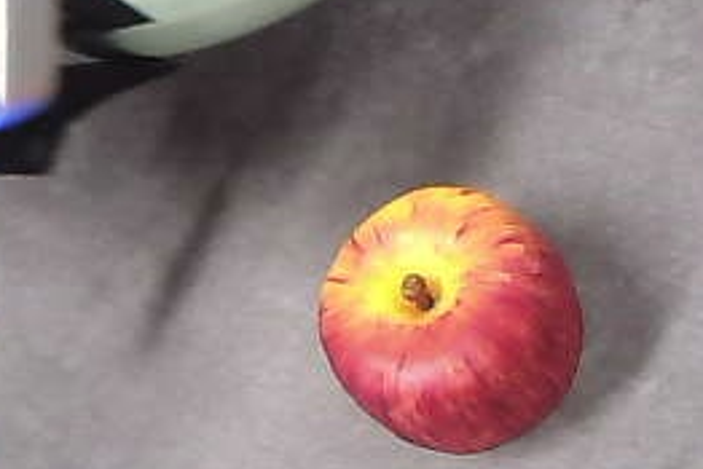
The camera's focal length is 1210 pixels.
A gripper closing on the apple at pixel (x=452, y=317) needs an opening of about 0.073 metres.
